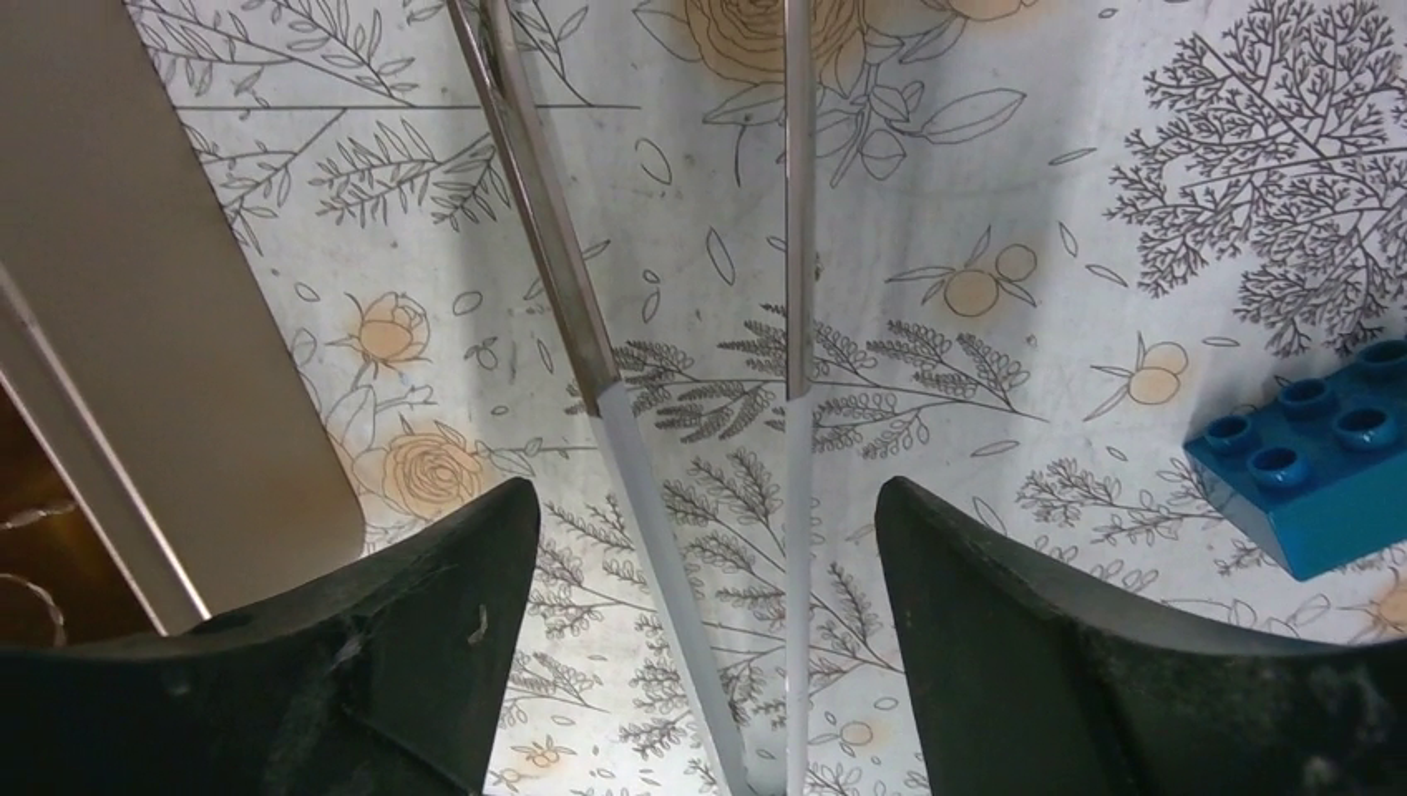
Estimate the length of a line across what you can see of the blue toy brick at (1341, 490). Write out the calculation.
Physical size: about 3.7 cm
Endpoints: (1290, 385), (1371, 552)
Size in pixels = sqrt((1371 - 1290)^2 + (552 - 385)^2) = 186 px
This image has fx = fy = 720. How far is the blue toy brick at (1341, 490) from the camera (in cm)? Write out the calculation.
Distance = focal length * physical size / size in pixels = 720 * 3.7 / 186 = 14.3 cm
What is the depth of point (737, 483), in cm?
17.9
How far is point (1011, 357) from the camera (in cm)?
16.2
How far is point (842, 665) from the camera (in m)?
0.197
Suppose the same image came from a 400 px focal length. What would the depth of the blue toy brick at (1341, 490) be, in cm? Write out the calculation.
Distance = focal length * physical size / size in pixels = 400 * 3.7 / 186 = 8.0 cm
